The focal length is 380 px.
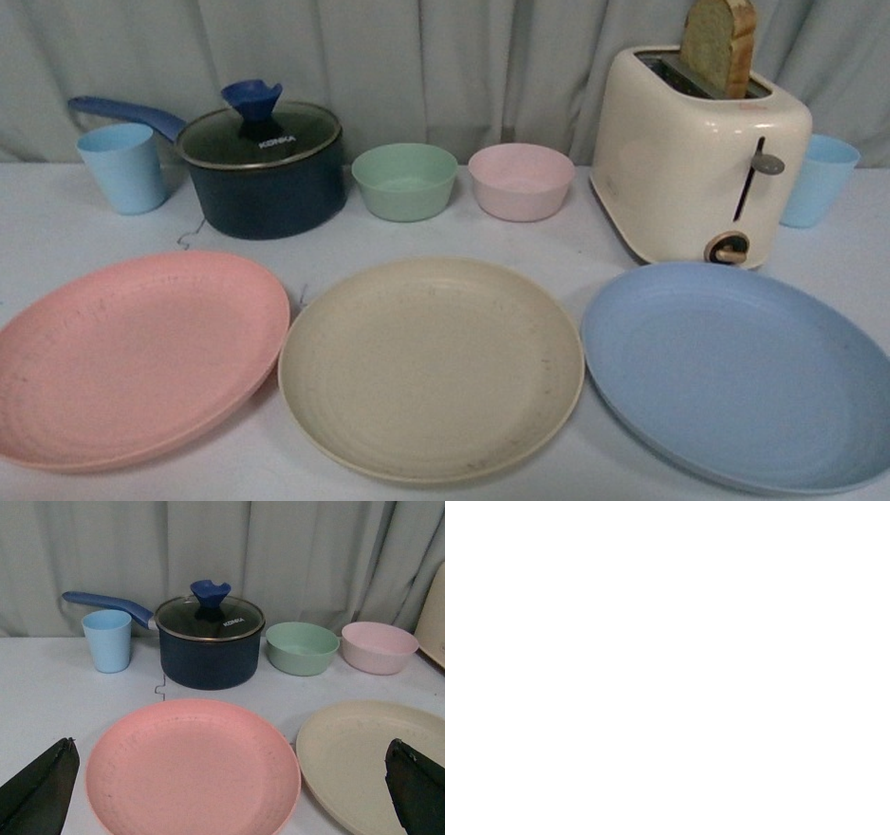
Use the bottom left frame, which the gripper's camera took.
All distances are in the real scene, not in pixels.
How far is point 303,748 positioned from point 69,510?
47.3 cm

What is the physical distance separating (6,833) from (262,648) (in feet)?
2.071

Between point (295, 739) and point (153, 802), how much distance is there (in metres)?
0.202

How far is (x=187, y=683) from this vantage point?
572 mm

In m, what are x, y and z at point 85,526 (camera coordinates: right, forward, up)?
(-0.210, 0.556, 0.216)

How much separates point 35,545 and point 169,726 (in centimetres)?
35.5

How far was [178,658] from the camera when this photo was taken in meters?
0.553

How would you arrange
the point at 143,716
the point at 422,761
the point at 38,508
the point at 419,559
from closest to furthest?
the point at 422,761 < the point at 143,716 < the point at 38,508 < the point at 419,559

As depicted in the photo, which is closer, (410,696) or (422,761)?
(422,761)

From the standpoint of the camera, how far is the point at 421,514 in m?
0.602

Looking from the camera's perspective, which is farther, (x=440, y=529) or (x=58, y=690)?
(x=440, y=529)

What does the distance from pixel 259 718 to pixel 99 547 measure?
36.1 cm

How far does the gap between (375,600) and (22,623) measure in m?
0.635

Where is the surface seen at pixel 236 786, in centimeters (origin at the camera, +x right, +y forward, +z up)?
(1.5, 41.6, -12.9)

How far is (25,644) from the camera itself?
0.658 metres

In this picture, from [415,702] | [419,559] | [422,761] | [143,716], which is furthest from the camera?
[419,559]

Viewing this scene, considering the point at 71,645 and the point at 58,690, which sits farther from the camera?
the point at 71,645

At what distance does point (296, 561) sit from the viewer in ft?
2.046

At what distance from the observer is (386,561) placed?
64.4 centimetres

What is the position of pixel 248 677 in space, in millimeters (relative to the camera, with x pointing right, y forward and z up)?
(39, 594, -14)

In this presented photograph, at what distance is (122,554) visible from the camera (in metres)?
0.591

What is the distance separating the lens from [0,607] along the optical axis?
631 mm

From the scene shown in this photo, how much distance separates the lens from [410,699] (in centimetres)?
58.4
